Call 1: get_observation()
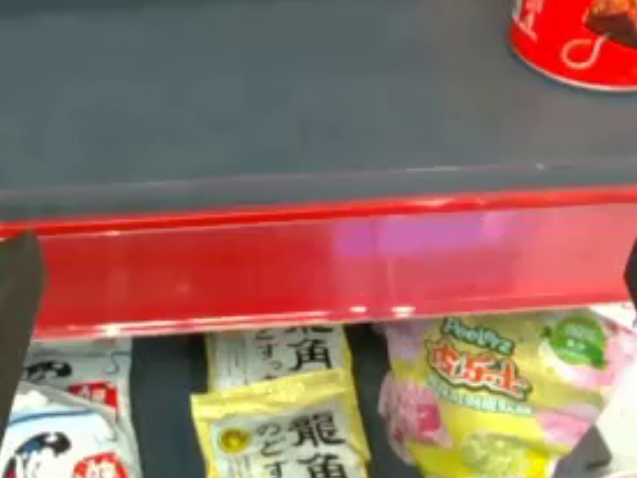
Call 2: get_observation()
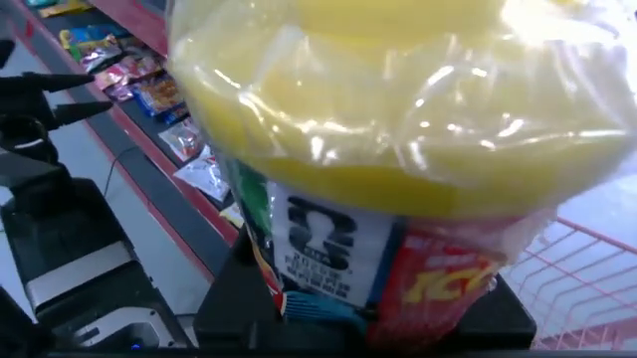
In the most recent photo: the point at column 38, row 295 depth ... 45.5 cm
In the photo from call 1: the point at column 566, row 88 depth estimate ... 24.9 cm
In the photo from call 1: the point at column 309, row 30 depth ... 27.6 cm
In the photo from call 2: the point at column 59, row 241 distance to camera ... 50.9 cm
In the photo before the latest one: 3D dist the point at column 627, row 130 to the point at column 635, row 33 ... 3.2 cm
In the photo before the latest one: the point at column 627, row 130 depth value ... 23.5 cm
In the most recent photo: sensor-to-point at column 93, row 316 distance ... 46.2 cm
